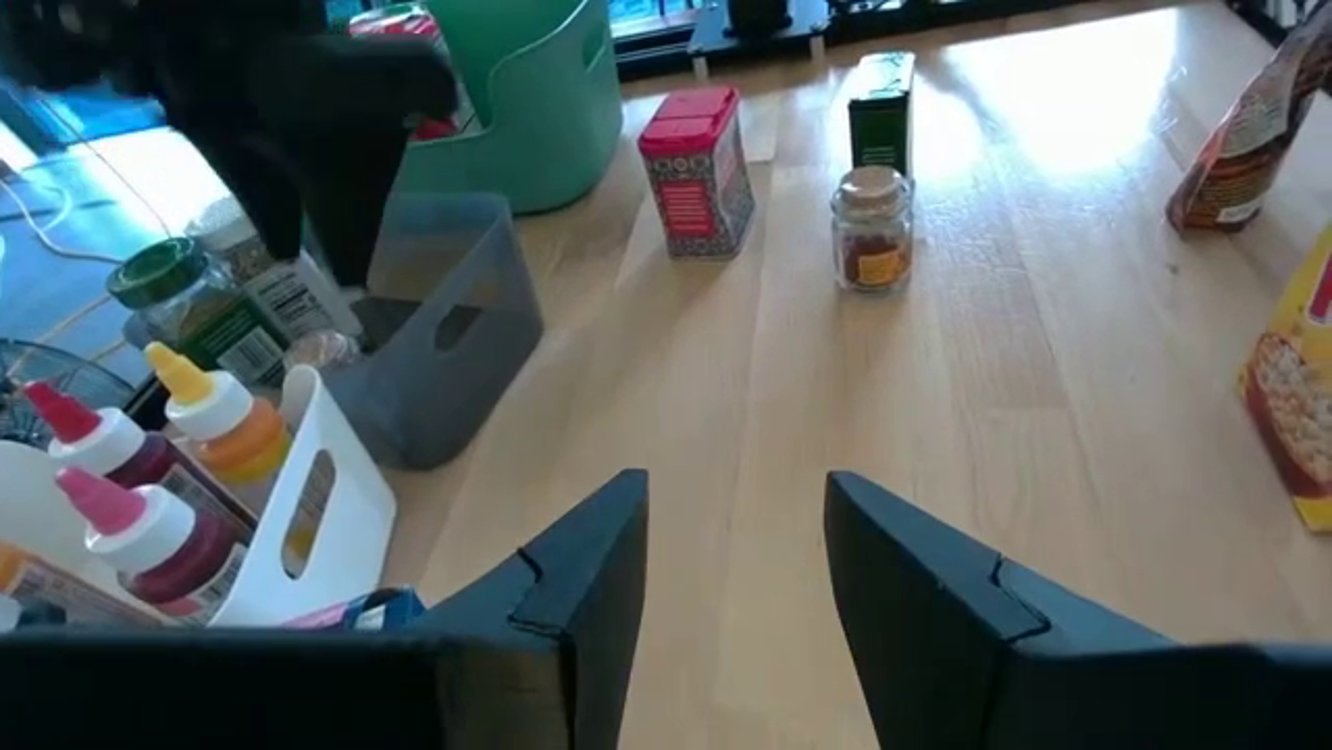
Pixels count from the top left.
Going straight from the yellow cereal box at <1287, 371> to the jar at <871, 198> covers 17.6 centimetres.
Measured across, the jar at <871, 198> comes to 3.8 centimetres.
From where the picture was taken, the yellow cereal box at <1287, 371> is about 23.9 centimetres away.
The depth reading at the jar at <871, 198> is 33.0 centimetres.
